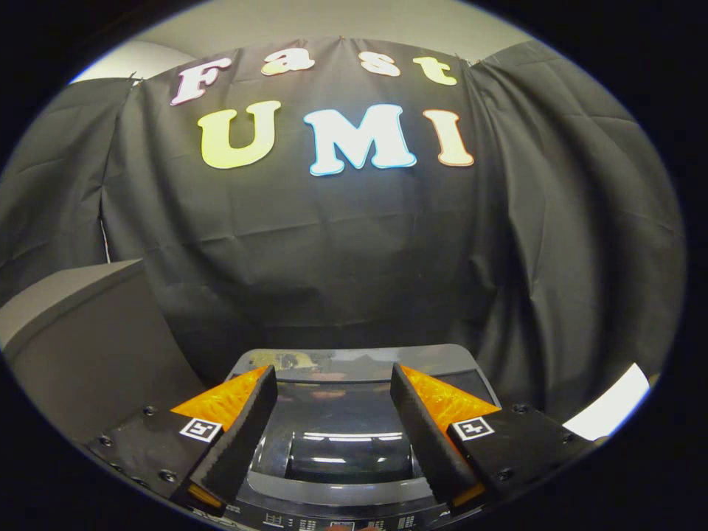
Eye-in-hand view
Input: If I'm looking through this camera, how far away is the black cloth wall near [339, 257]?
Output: 0.786 m
